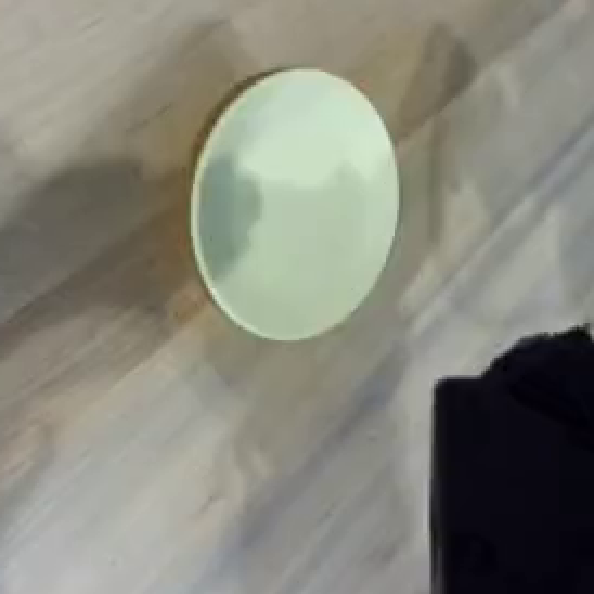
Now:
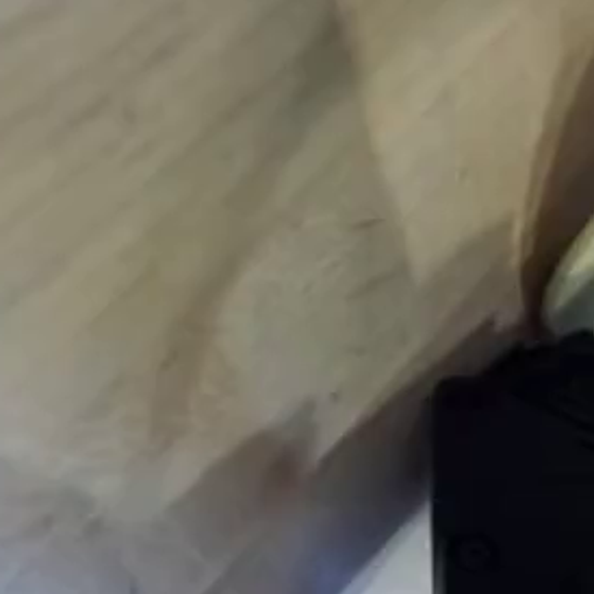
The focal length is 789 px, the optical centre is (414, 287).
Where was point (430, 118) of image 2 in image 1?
[6, 156]
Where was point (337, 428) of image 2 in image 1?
out of view
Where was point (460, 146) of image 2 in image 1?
[42, 170]
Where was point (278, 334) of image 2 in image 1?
out of view
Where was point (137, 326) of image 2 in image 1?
out of view
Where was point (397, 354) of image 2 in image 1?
[38, 280]
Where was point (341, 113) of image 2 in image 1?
out of view
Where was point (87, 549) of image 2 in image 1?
out of view
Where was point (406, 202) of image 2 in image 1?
[5, 196]
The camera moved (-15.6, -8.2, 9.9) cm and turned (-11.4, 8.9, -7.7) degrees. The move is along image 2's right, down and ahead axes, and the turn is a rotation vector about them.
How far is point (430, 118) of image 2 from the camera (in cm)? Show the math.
Same point in image 1: (6, 156)
Lens distortion: small
Corrected for the turn = (6, 156) rotated by (11.4, -8.9, 7.7) degrees = (-162, -110)
Parallax in x = -162 - 430 = -592 px
Pixels from centre = -162 - 414 = -576 px
Depth = (focal length × move right - pixels from centre × move ahead) / parallax = (789 × (-15.6) - (-576) × 9.9) / (-592) = (-12308.4 - (-5702.4)) / (-592) = -6606 / (-592) = 11.2 cm
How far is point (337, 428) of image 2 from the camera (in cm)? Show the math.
Same point in image 1: out of view, so can't triangulate
Depth by eye ≈ 12.5 cm
